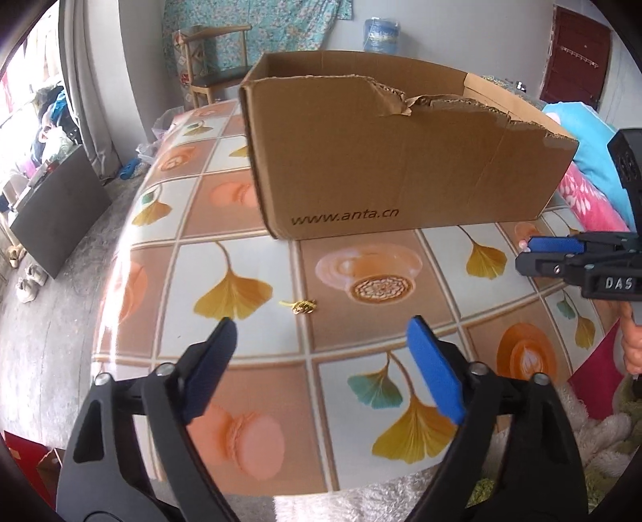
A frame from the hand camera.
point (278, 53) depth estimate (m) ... 0.221
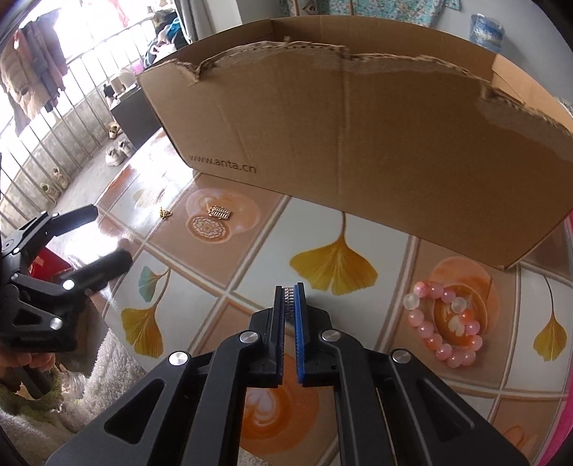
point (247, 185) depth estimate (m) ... 0.183
